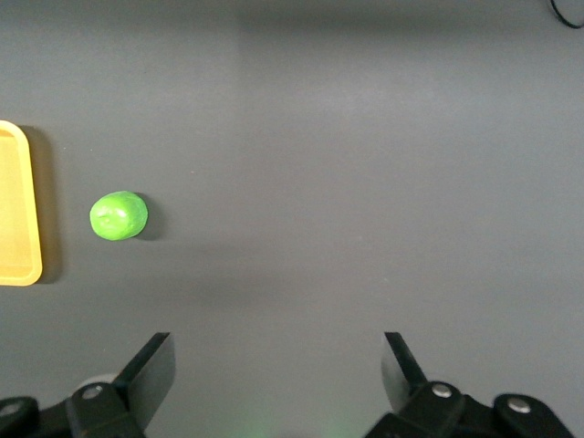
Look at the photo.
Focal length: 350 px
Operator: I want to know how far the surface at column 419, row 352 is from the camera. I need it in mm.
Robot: It's 626 mm away.
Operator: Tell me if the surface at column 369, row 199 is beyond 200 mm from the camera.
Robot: Yep
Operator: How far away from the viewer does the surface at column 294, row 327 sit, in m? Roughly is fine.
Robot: About 0.62 m.
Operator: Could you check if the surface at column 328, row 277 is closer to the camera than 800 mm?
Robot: Yep
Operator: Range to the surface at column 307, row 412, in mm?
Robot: Approximately 653 mm.
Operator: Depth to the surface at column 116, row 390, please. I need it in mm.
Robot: Maybe 114 mm.
